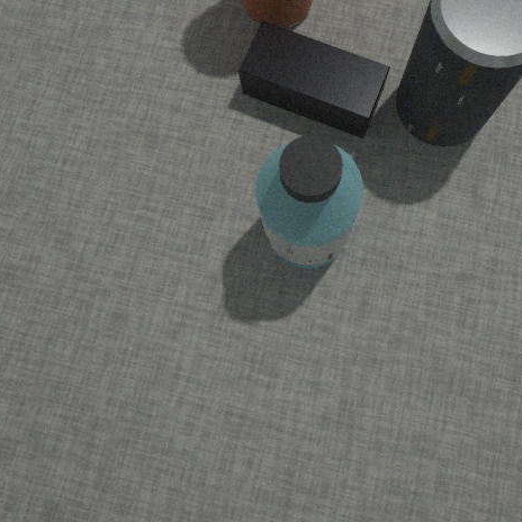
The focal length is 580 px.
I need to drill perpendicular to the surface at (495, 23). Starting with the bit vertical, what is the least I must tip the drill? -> 0°
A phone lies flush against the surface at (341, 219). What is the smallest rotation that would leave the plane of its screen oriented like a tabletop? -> 58°
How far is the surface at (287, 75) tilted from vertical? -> 90°
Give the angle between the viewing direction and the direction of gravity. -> 10°
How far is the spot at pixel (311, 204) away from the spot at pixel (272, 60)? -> 14.5 cm
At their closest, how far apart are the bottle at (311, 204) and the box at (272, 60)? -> 4.5 cm
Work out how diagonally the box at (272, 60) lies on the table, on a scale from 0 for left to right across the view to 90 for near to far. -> 23°
